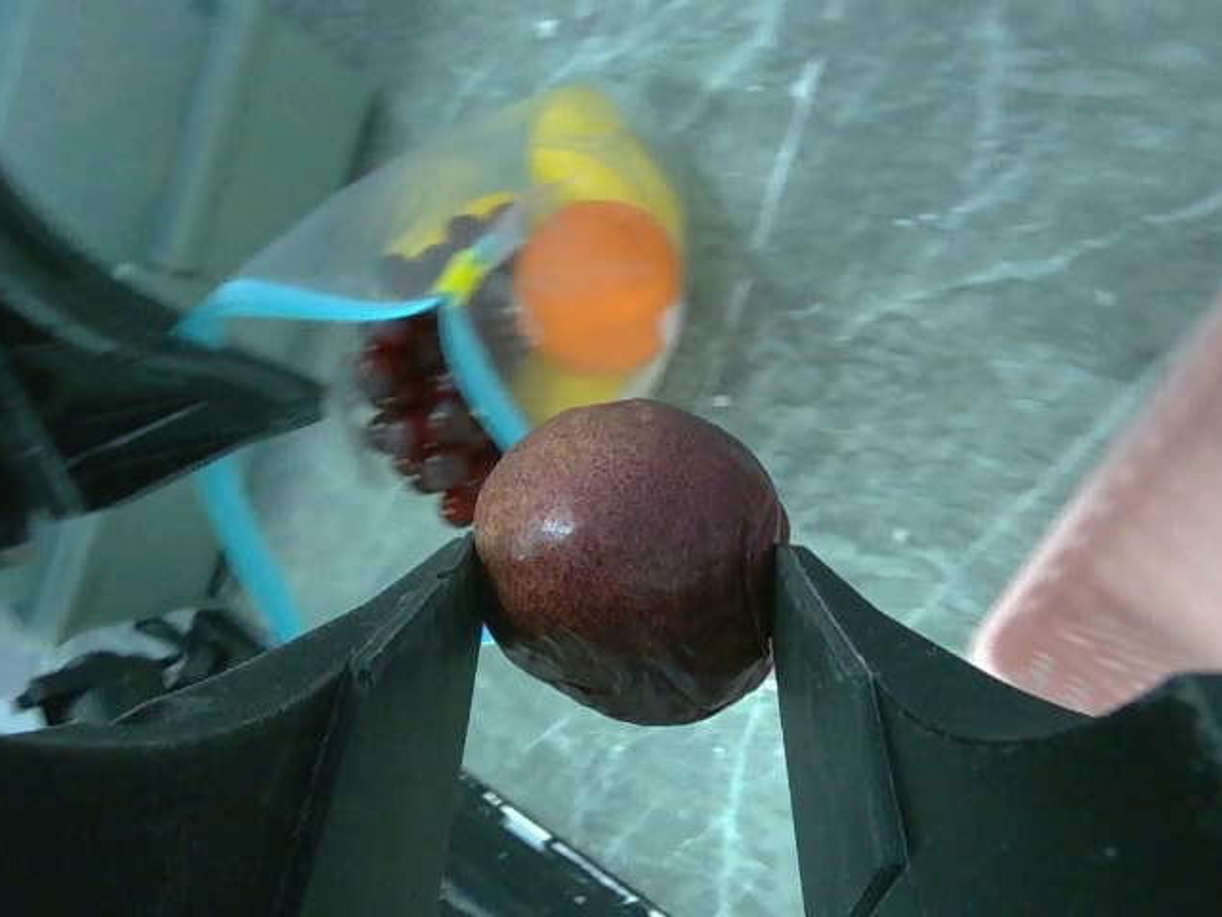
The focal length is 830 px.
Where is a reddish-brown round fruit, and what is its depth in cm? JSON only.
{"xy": [629, 574], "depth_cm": 13.0}
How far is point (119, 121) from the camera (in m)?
0.441
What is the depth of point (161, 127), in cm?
45.6
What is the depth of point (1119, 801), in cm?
4.1
